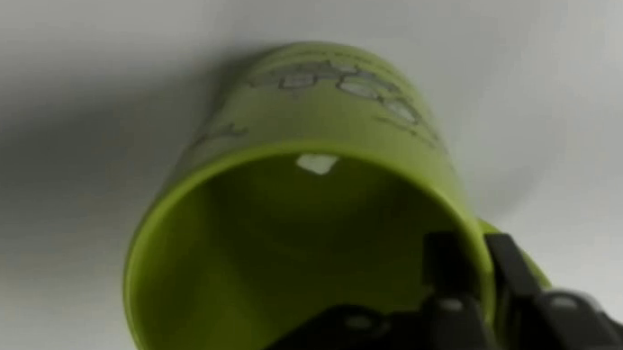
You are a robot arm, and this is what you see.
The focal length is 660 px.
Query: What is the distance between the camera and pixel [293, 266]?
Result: about 8.8 inches
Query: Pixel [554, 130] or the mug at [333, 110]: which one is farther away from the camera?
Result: pixel [554, 130]
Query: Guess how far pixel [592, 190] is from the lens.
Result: about 9.4 inches
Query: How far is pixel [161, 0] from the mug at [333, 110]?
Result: about 3.6 inches
